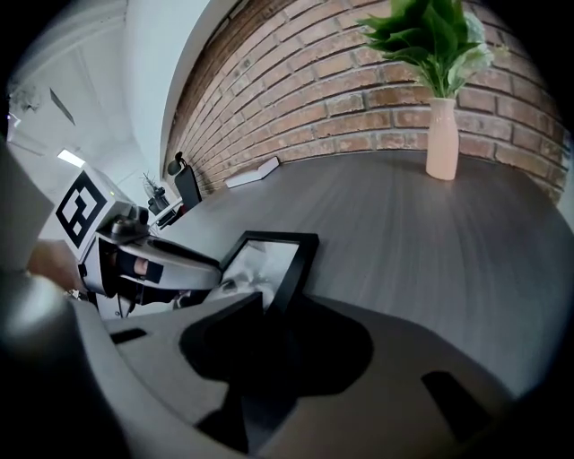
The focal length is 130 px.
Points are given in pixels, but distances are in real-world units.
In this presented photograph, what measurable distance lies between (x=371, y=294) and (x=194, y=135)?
133.2cm

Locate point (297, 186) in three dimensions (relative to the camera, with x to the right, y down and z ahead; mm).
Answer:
(40, -102, 310)

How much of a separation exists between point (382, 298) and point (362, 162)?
0.328 meters

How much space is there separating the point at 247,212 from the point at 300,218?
14.2cm

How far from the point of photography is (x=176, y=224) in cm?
55.7

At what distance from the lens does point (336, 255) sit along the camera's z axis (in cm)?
13.8

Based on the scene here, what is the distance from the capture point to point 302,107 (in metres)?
0.354

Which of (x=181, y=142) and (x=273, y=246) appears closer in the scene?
(x=273, y=246)

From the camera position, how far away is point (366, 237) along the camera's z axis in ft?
0.451

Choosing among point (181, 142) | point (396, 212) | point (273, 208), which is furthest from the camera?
point (181, 142)

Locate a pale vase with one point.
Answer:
(441, 134)

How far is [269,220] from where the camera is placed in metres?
0.241

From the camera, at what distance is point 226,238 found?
25.2 centimetres

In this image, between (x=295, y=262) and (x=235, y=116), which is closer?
(x=295, y=262)

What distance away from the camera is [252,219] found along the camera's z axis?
0.887 ft

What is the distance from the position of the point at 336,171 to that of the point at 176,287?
1.195 feet

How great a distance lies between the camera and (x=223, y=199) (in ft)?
1.617

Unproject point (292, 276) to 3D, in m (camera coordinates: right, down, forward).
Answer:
(0.012, 0.044, 0.123)
